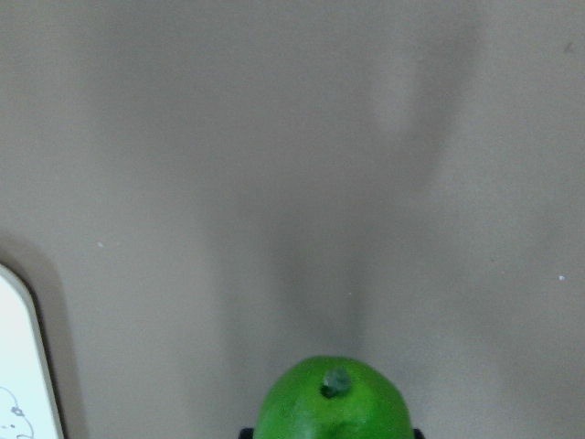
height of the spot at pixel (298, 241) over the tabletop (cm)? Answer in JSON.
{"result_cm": 0.0}
